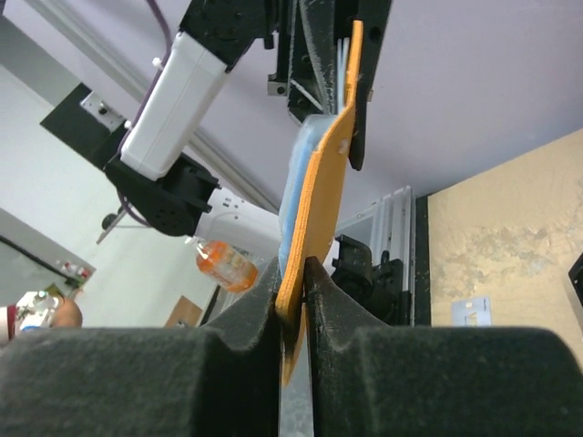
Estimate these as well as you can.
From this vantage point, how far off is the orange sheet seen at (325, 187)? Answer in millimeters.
134 mm
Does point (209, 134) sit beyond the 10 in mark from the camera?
yes
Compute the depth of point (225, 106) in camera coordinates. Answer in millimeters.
717 mm
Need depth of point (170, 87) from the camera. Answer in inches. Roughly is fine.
14 in
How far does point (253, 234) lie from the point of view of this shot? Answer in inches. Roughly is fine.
19 in
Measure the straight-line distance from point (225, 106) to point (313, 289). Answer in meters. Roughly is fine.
0.68 m
